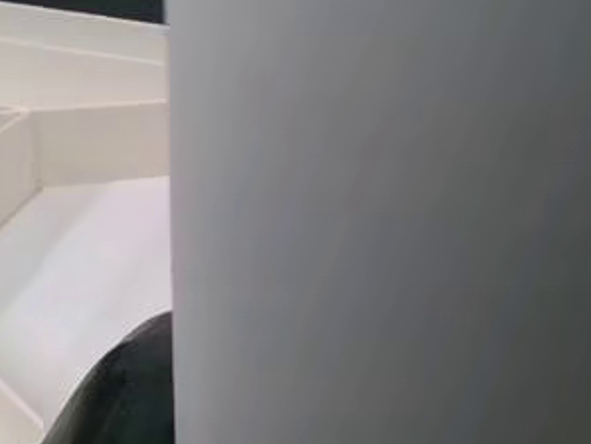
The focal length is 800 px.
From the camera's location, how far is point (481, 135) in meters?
0.045

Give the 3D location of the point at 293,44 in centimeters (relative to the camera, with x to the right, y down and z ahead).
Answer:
(0.0, -1.1, 4.8)

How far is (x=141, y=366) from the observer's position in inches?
2.69

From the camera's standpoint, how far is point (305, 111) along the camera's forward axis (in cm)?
4.9

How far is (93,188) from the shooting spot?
0.962 feet

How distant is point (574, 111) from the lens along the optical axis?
0.044m

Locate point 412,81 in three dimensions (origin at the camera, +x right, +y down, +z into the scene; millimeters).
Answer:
(7, -8, 45)

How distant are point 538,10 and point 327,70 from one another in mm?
12

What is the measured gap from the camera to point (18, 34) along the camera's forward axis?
0.354 meters

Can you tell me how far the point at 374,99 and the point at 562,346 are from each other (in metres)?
0.020

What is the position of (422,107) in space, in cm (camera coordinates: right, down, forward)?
(0.7, -0.6, 4.6)

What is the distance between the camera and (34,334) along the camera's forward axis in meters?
0.218

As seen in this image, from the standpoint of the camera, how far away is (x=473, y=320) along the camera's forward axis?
5.0 cm

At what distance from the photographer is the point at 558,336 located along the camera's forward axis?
0.164 ft
